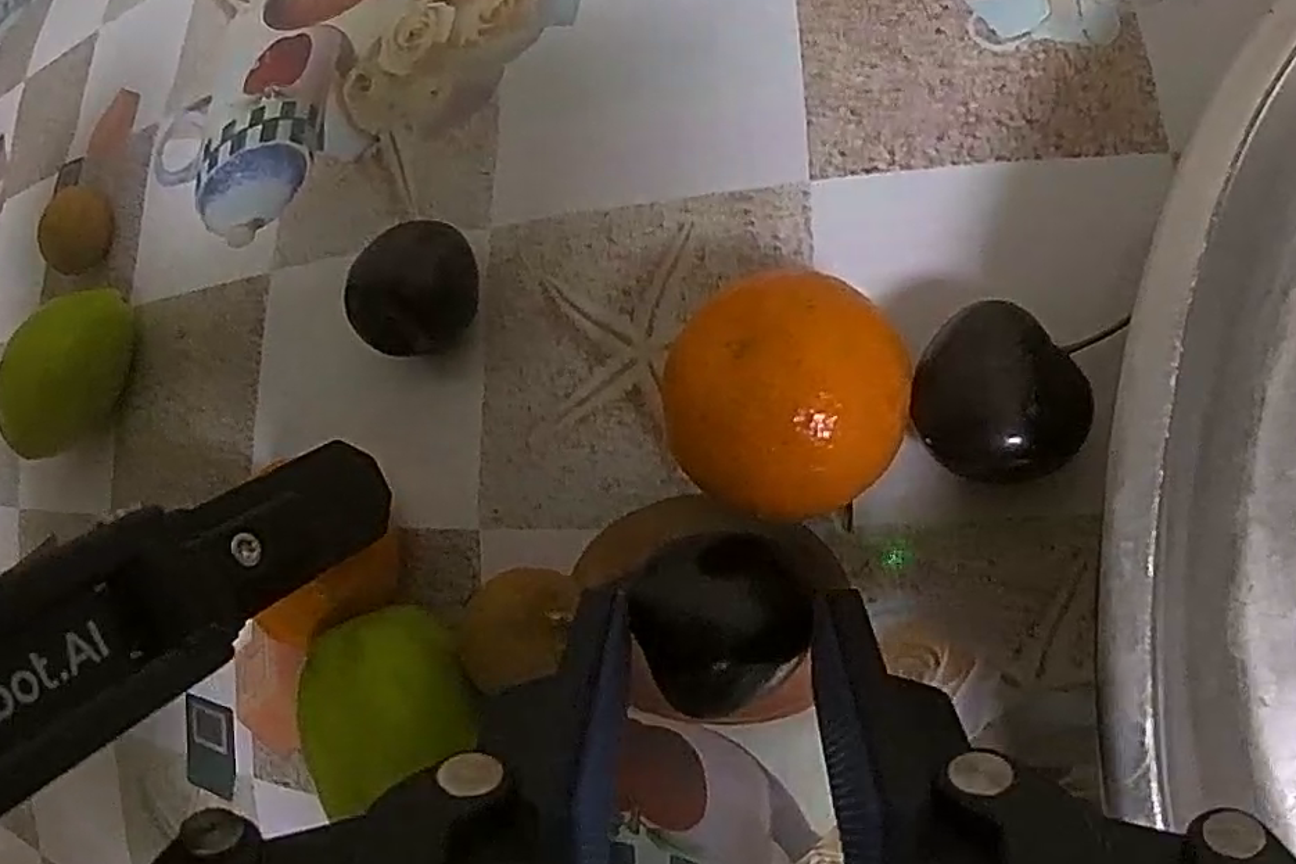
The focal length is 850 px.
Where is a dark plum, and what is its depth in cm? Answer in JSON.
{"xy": [720, 624], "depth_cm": 12.2}
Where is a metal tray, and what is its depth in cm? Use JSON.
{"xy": [1160, 416], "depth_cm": 9.6}
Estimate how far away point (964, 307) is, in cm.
12.6
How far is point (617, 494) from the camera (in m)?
0.15
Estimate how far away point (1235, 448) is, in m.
0.12
